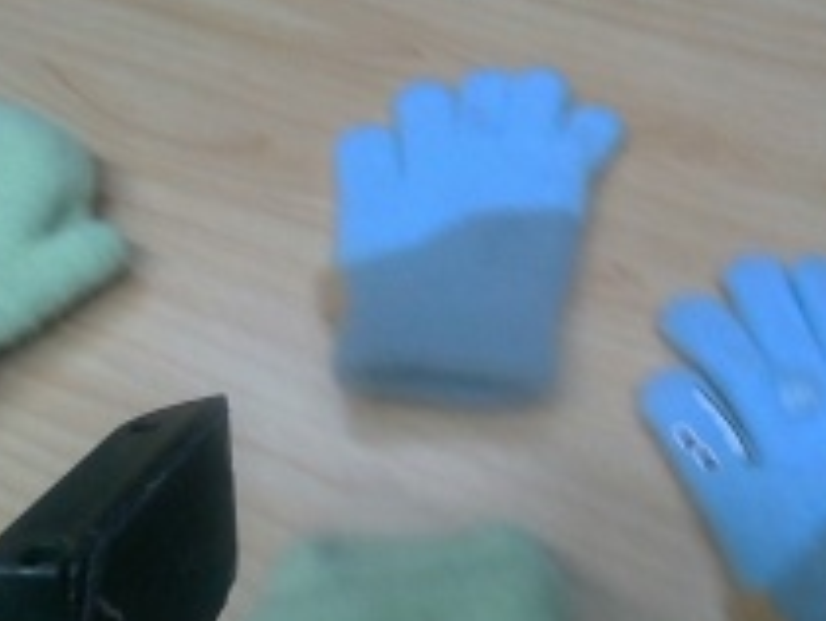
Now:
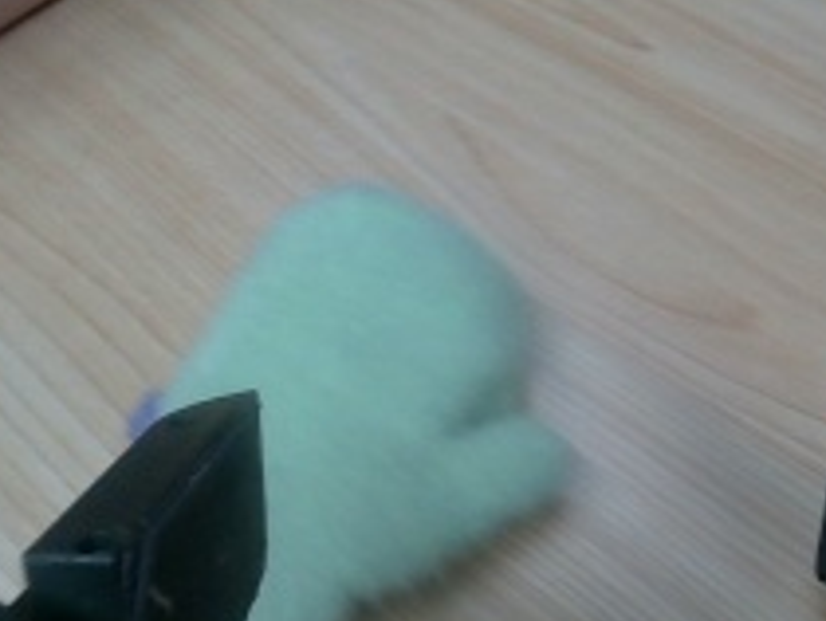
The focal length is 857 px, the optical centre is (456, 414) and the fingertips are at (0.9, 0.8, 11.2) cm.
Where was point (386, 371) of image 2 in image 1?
out of view
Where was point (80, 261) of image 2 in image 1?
out of view
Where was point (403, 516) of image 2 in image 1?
[1, 295]
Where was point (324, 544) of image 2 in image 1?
out of view
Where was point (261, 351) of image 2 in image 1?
out of view
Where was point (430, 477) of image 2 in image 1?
[19, 268]
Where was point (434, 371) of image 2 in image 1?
[13, 200]
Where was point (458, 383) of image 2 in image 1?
[31, 204]
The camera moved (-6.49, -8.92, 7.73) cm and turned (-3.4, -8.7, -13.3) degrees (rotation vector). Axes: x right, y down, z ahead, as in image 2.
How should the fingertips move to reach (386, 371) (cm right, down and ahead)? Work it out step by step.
In image 1: out of view, so can't triangulate
Estimated depth ≈ 17.2 cm
Right of the camera = (x − centre x) × depth / focal length = (386 − 456) × 17.2 / 857 = -1.4 cm
Down from the camera = (y − centre y) × depth / focal length = (371 − 414) × 17.2 / 857 = -0.9 cm
Offset = (right, down, depth) − fingertips = (-1.4, -0.9, 17.2) − (0.9, 0.8, 11.2) = (-2.3, -1.7, 6.0) cm
Would the fingertips close on that exact spot? no
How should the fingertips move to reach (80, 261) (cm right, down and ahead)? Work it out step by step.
In image 1: out of view, so can't triangulate
Estimated depth ≈ 21.7 cm
Right of the camera = (x − centre x) × depth / focal length = (80 − 456) × 21.7 / 857 = -9.5 cm
Down from the camera = (y − centre y) × depth / focal length = (261 − 414) × 21.7 / 857 = -3.9 cm
Offset = (right, down, depth) − fingertips = (-9.5, -3.9, 21.7) − (0.9, 0.8, 11.2) = (-10.4, -4.7, 10.5) cm
Would the fingertips close on that exact spot? no
